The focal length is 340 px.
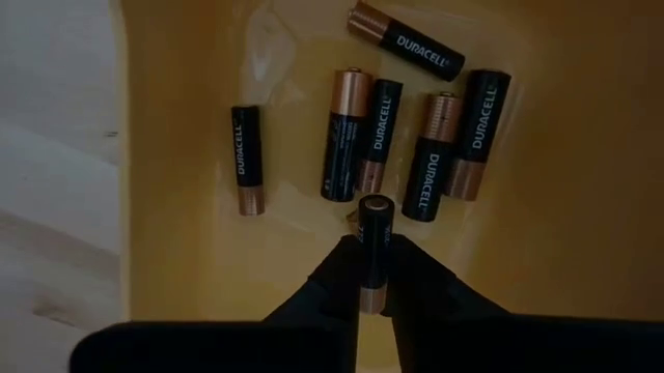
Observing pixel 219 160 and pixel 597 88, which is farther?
pixel 219 160

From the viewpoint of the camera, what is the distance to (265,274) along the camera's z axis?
0.16 m

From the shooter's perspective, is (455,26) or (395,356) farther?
(395,356)

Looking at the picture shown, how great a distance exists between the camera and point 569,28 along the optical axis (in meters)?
0.11

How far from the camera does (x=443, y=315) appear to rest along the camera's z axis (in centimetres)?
5.9

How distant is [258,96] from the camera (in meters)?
0.13

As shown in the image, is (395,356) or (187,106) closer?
(187,106)

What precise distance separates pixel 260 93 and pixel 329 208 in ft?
0.18

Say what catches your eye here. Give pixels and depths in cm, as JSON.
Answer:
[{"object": "black-and-copper battery", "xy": [374, 249], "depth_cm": 9.8}, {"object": "yellow tray", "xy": [540, 207], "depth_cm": 12.4}]

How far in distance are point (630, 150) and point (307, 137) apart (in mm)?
104

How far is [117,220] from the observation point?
5.94 inches

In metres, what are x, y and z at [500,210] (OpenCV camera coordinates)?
(0.069, 0.009, 0.141)

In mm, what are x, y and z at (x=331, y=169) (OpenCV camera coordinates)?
(-1, -7, 129)

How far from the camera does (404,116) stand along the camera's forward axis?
0.436 ft

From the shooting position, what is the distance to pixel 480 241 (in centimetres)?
14.8

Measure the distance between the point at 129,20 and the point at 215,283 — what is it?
0.12 metres

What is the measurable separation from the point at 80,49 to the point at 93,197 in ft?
0.20

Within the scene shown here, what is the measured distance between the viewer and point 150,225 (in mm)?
106
